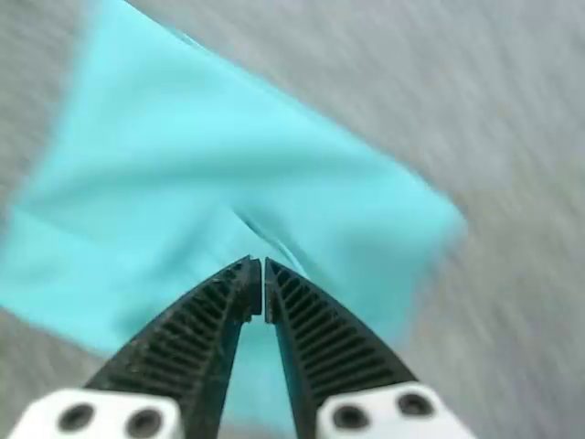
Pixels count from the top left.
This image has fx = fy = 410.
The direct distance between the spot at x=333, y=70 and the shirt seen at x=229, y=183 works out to 6.9 cm.
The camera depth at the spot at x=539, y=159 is 19.6 cm.
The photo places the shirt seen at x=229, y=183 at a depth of 19.4 cm.
